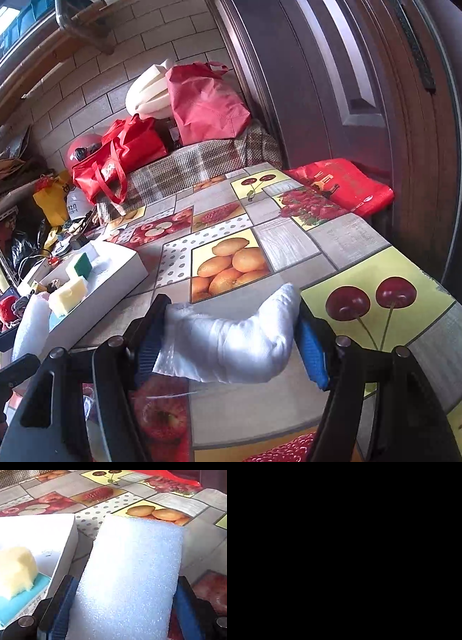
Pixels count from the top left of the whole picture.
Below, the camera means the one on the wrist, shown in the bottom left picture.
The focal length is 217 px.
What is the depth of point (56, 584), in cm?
19.8
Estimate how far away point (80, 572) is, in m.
0.253
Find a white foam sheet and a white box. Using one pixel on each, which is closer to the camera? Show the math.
White foam sheet: pixel (127, 594), depth ≈ 10.4 cm
White box: pixel (64, 552), depth ≈ 22.8 cm
Compare the depths: 10.4 < 22.8
Closer to the camera: white foam sheet
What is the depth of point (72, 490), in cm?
51.3
